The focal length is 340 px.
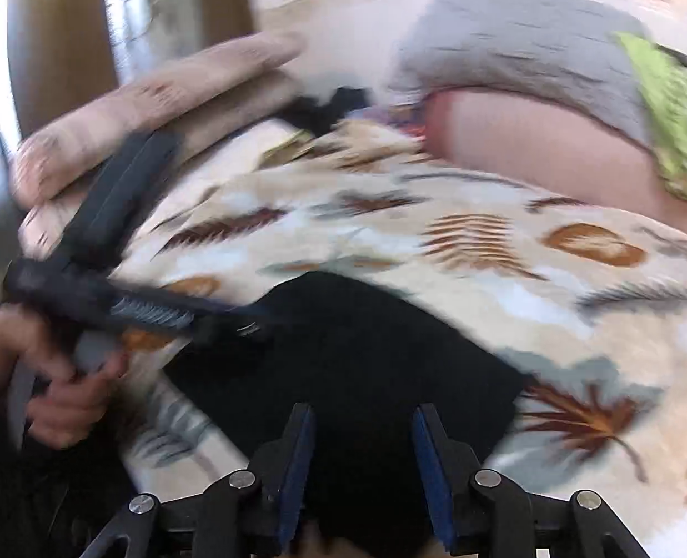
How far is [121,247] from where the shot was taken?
154 millimetres

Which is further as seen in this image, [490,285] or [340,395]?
[490,285]

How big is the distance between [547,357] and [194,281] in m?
0.352

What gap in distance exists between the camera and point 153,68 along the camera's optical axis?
94.0 cm

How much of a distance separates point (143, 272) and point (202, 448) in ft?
0.939

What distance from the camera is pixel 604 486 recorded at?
0.128m

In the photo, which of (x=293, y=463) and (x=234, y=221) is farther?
(x=234, y=221)

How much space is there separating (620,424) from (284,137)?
2.420ft

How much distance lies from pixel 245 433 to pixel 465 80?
744 mm

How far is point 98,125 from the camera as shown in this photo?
40.9cm

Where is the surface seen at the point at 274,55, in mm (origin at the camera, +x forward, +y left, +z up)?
(687, 169, 545)

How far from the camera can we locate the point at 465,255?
1.134 feet

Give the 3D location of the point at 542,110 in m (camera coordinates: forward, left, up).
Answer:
(0.523, -0.373, 0.342)

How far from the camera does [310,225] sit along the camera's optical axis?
1.422 feet

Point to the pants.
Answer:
(354,355)

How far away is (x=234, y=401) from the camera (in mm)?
205

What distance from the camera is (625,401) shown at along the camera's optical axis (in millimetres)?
172

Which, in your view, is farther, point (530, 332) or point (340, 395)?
point (530, 332)
